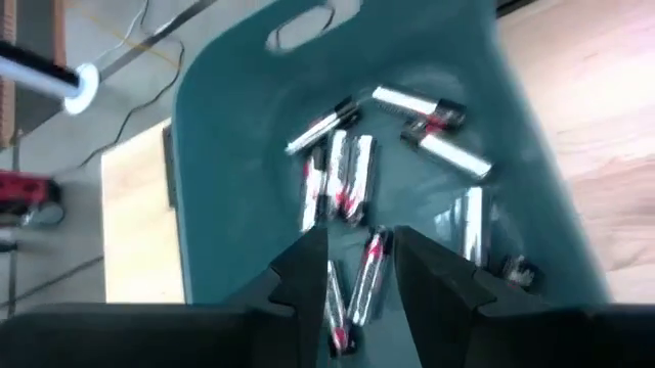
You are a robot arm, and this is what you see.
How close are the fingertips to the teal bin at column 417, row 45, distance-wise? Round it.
roughly 5 inches
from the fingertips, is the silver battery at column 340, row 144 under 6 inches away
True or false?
true
